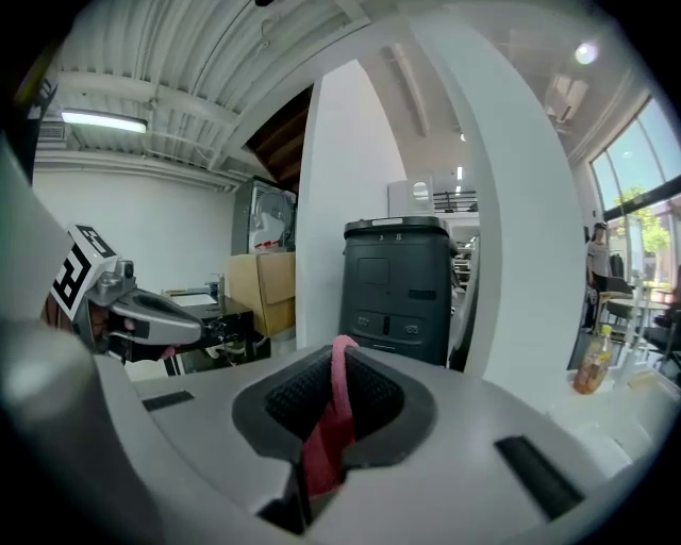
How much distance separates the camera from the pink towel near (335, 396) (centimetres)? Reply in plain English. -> From where the picture was taken, the pink towel near (335, 396) is about 9.0 cm away.
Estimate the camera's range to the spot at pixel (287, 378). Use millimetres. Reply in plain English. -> From the lens, the spot at pixel (287, 378) is about 61 mm away.
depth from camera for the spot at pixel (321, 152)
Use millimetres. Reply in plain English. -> The camera sees the spot at pixel (321, 152) at a depth of 885 mm.
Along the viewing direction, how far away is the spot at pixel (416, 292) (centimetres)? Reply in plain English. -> In camera coordinates, the spot at pixel (416, 292) has a depth of 63.9 cm.
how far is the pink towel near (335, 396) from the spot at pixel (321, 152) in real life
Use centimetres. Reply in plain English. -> Taking depth into account, the spot at pixel (321, 152) and the pink towel near (335, 396) are 115.5 cm apart.
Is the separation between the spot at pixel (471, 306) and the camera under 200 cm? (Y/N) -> Y
